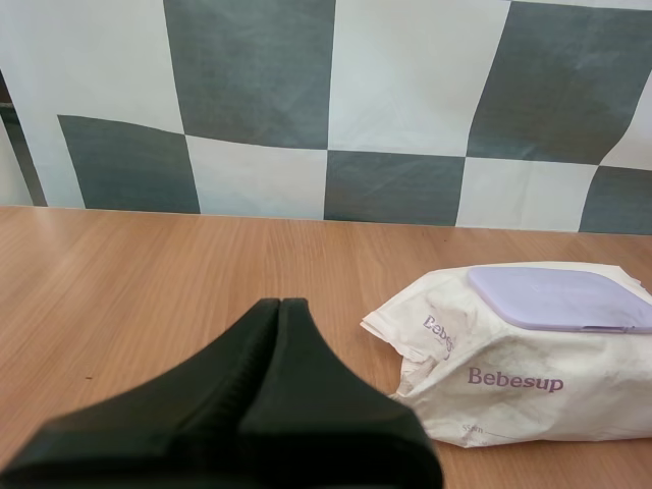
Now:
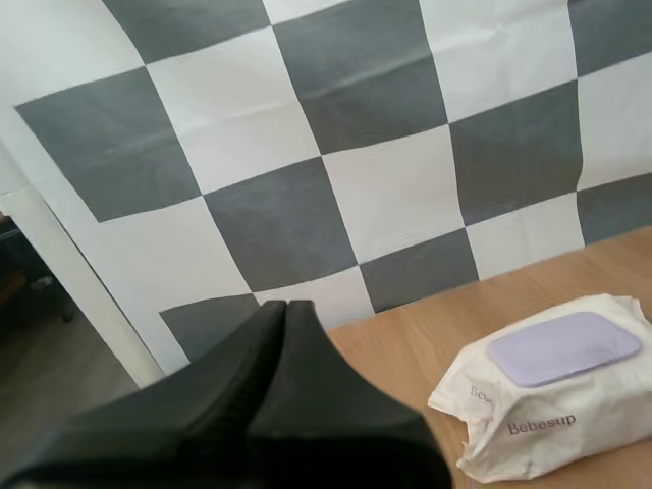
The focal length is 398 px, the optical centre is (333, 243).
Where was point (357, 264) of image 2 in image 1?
[326, 148]
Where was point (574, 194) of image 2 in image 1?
[595, 167]
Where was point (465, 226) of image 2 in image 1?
[466, 156]
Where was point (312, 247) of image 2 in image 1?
[280, 102]
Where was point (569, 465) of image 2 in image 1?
[517, 445]
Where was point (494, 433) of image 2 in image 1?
[449, 373]
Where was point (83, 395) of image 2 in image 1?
out of view
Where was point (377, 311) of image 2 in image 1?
[327, 217]
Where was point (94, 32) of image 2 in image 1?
out of view
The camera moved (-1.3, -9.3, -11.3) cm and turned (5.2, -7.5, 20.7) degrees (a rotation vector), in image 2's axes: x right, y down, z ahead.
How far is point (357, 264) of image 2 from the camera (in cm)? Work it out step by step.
Same point in image 1: (326, 148)
Lens distortion: small
Corrected for the turn = (326, 148) rotated by (-5.2, 7.5, -20.7) degrees = (351, 184)
Parallax in y = 184 - 264 = -80 px
Pixels from centre = 184 - 243 = -59 px
Depth = (focal length * move down - pixels from centre * move ahead) / parallax = (398 * (-9.3) - (-59) * (-11.3)) / (-80) = (-3701.4 - 666.7) / (-80) = -4368.1 / (-80) = 54.6 cm
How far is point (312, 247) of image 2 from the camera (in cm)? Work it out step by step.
Same point in image 1: (280, 102)
Lens distortion: small
Corrected for the turn = (280, 102) rotated by (-5.2, 7.5, -20.7) degrees = (294, 160)
Parallax in y = 160 - 247 = -87 px
Pixels from centre = 160 - 243 = -83 px
Depth = (focal length * move down - pixels from centre * move ahead) / parallax = (398 * (-9.3) - (-83) * (-11.3)) / (-87) = (-3701.4 - 937.9) / (-87) = -4639.3 / (-87) = 53.3 cm
